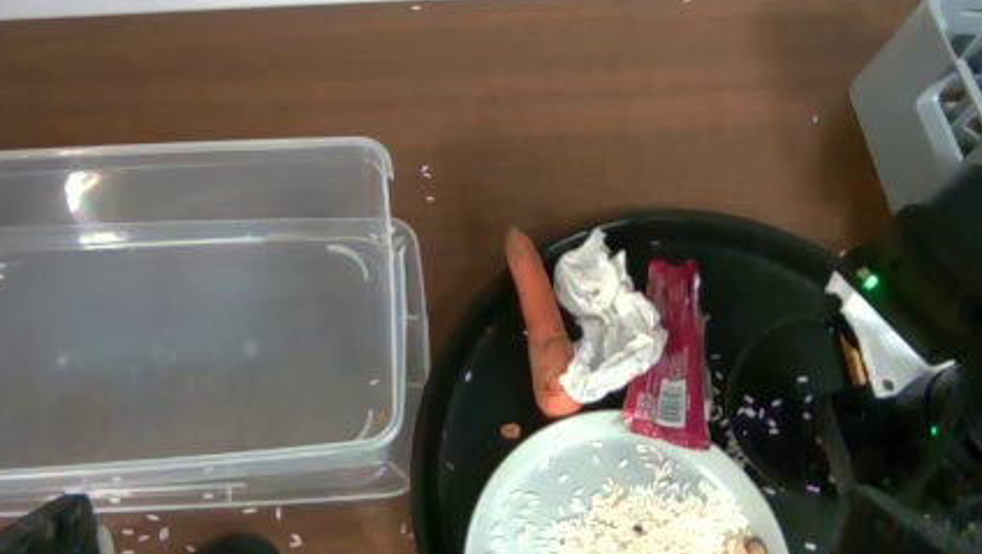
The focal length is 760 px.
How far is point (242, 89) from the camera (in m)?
0.60
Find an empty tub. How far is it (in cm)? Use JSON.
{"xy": [100, 311], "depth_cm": 50.0}
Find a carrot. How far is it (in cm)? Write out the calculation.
Location: (538, 311)
Edges: (526, 234), (562, 416)
Size in the image = sqrt((562 - 526)^2 + (416 - 234)^2) = 186 px
Real size ≈ 12.0 cm
Depth = focal length * real size / size in the image = 760 * 12.0 / 186 = 49.0 cm
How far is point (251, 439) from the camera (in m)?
0.47
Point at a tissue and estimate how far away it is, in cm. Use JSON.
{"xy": [605, 311], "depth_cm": 49.0}
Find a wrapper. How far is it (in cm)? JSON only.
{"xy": [672, 348], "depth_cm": 48.0}
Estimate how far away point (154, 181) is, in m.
0.48
